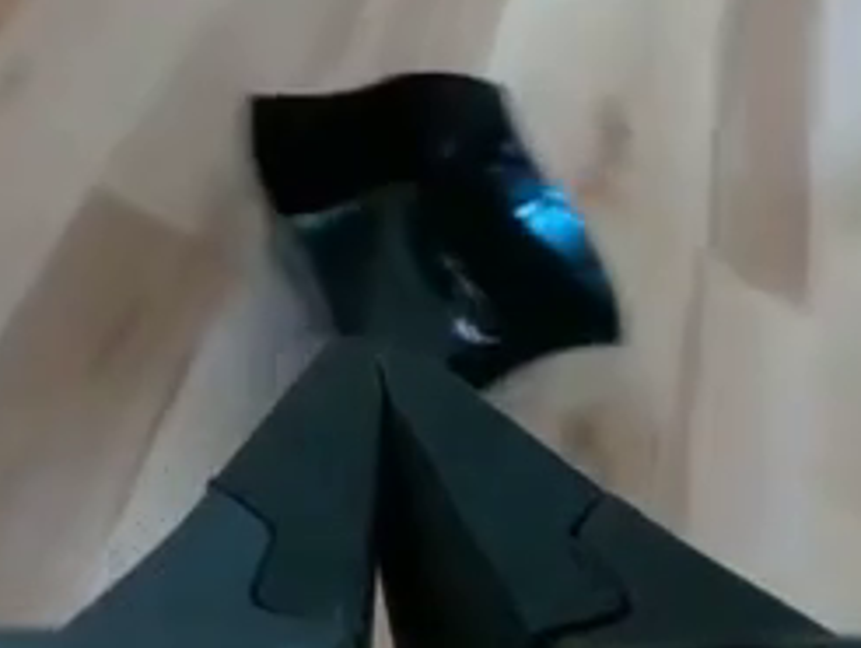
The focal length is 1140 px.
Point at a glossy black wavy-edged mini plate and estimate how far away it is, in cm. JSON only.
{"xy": [442, 257], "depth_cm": 29.5}
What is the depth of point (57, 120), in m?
0.304
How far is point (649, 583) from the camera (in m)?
0.062
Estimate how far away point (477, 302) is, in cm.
29.1
